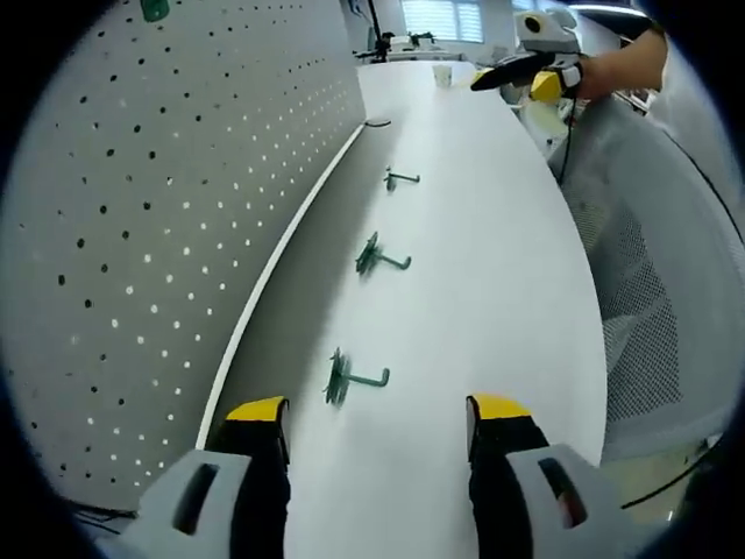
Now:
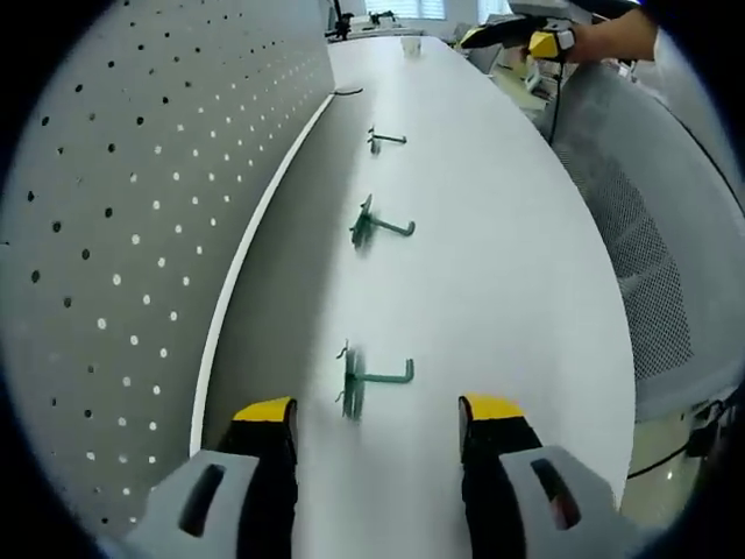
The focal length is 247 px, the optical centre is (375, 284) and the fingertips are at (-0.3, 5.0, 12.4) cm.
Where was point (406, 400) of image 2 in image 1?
[384, 400]
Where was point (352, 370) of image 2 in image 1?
[341, 369]
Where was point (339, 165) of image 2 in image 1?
[358, 200]
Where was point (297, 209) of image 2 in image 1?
[315, 239]
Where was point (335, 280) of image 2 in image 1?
[340, 300]
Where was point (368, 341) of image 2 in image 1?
[357, 350]
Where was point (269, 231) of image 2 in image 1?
[286, 265]
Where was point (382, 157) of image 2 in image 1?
[396, 195]
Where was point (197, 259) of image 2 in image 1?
[203, 278]
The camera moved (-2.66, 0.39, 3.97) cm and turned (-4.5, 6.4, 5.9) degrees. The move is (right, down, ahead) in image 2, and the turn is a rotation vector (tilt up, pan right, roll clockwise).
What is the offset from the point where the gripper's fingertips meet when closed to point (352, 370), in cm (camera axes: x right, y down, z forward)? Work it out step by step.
In image 1: (341, 369)
Lens distortion: small
Corrected for the turn = (341, 369) rotated by (4.5, -6.4, -5.9) degrees = (322, 354)
Shift in x = 322 - 352 = -30 px
Pixels from centre = 322 - 375 = -53 px
Depth = (focal length * move right - pixels from centre * move ahead) / shift = (247 * (-2.66) - (-53) * 3.97) / (-30) = (-657.02 - (-210.41)) / (-30) = -446.61 / (-30) = 14.9 cm
Right of the camera: about -1.5 cm
Down from the camera: about 5.4 cm
Offset = (right, down, depth) - fingertips = (-1.5, 5.4, 14.9) - (-0.3, 5.0, 12.4) = (-1.2, 0.4, 2.5) cm
Between the fingers? no
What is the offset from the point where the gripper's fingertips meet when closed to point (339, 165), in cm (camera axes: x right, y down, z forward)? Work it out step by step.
In image 1: (358, 200)
Lens distortion: too large to triangulate
Depth by eye: about 24.5 cm
Right of the camera: about -4.0 cm
Down from the camera: about -12.9 cm
Offset = (right, down, depth) - fingertips = (-4.0, -12.9, 24.5) - (-0.3, 5.0, 12.4) = (-3.7, -17.9, 12.1) cm
Between the fingers? no
